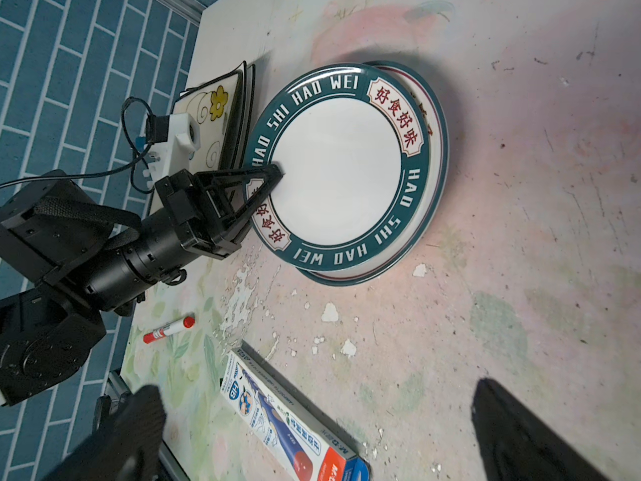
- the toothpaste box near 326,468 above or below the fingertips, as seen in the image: Below.
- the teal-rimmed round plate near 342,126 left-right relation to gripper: Right.
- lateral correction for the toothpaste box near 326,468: 13 mm right.
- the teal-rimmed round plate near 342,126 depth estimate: 317 mm.
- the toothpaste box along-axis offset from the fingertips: 97 mm.
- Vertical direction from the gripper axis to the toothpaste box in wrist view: Down.
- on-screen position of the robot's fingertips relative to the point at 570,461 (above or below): Above.
